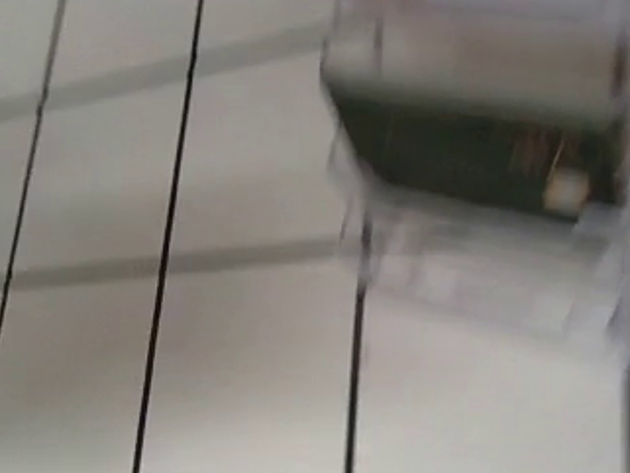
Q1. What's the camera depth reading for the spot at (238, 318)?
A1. 322 millimeters

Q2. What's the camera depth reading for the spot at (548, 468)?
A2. 239 millimeters

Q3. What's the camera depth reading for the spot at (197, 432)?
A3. 314 millimeters

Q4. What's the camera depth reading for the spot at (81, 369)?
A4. 357 millimeters

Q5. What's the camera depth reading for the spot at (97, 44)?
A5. 429 millimeters

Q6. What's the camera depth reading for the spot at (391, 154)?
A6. 244 millimeters

